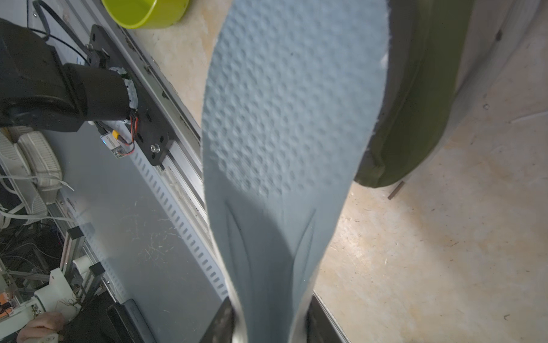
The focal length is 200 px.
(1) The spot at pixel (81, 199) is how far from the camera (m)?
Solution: 0.476 meters.
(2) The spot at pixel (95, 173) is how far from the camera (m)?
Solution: 0.408 meters.
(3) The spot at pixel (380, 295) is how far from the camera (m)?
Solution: 0.198 meters.
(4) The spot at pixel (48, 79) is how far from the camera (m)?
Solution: 0.209 meters.
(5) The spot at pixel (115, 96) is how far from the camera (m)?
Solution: 0.261 meters.
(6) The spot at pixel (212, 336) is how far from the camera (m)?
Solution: 0.066 meters.
